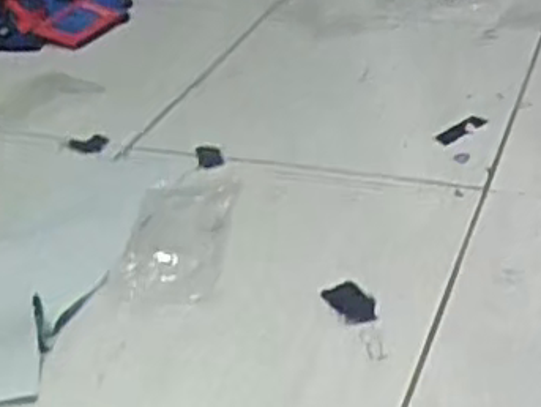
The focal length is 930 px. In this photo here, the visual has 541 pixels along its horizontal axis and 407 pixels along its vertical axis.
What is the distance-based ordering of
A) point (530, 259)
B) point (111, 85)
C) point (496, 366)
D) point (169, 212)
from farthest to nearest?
point (111, 85), point (169, 212), point (530, 259), point (496, 366)

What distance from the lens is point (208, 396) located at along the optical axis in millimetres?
707

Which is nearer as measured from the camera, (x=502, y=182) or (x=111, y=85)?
(x=502, y=182)

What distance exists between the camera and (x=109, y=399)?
0.706 metres

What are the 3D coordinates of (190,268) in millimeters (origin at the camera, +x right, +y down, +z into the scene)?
(-69, 56, 823)

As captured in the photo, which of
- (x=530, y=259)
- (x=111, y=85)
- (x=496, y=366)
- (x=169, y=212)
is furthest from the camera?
(x=111, y=85)

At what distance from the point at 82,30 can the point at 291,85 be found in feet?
0.970

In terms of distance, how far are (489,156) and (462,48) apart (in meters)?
0.323

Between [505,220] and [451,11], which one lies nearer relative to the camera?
[505,220]

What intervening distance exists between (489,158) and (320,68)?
330 millimetres

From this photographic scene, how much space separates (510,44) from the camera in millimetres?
1242

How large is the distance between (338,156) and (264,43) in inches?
7.11

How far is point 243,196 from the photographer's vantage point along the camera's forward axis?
90.3 centimetres

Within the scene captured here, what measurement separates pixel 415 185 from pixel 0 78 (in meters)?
0.557

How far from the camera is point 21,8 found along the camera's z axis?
1280 mm

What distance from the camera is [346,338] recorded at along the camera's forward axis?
2.427 feet

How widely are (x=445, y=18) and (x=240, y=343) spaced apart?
64.3cm

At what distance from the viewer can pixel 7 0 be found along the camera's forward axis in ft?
4.247

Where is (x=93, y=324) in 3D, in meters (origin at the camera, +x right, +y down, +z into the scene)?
(-0.141, 0.096, 0.777)

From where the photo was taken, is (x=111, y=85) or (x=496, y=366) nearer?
(x=496, y=366)

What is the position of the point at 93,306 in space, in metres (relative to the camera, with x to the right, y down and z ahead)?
(-0.145, 0.085, 0.799)

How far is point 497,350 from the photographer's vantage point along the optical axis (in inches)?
28.15

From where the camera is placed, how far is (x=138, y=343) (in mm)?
754
